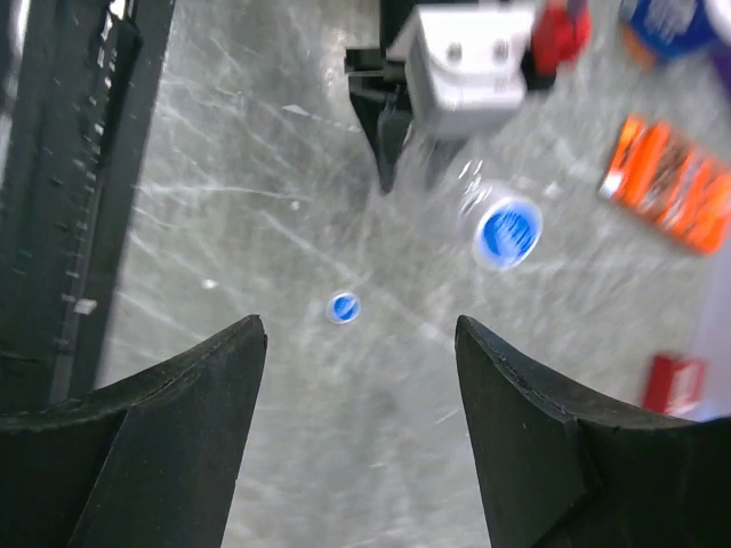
1. From where this photo was taken, how far away is the spot at pixel (290, 99) in inches?
The depth is 16.2 inches.
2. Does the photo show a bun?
No
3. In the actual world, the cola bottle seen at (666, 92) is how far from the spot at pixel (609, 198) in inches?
There isn't a cola bottle in this view.
